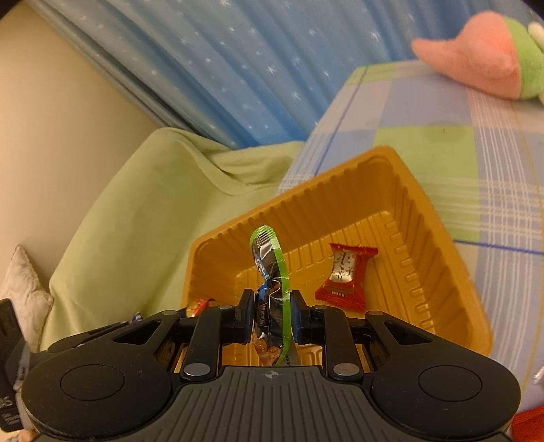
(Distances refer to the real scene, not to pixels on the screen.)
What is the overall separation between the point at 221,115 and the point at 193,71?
0.844 feet

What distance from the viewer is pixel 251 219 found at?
11.33 inches

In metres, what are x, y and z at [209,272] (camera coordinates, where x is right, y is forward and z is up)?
(-0.078, 0.319, -0.048)

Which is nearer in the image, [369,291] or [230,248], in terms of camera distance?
[369,291]

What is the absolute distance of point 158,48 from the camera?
2.515ft

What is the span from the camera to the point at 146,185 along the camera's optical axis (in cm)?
97.2

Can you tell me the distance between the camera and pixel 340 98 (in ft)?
1.459

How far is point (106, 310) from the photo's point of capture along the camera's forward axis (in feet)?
2.885

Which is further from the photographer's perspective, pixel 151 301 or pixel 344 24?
pixel 151 301

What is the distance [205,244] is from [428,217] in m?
0.256

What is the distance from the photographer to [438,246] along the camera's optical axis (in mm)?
147

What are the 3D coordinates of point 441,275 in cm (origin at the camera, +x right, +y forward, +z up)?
(12.0, 14.8, -2.8)

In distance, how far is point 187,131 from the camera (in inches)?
43.58

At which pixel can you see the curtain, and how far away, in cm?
[237, 68], 76.4 cm

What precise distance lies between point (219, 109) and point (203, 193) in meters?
0.388

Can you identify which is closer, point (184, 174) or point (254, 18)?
point (254, 18)

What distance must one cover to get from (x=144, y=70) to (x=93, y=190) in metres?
0.620

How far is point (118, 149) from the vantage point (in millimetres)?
1074
